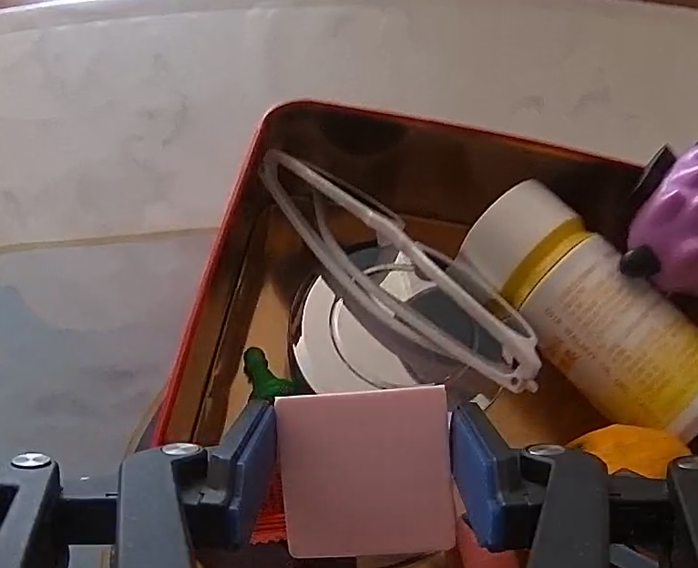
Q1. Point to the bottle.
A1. x=606, y=299

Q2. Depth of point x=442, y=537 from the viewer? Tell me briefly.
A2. About 14.8 centimeters from the camera.

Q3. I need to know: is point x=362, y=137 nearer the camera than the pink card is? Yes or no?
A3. no

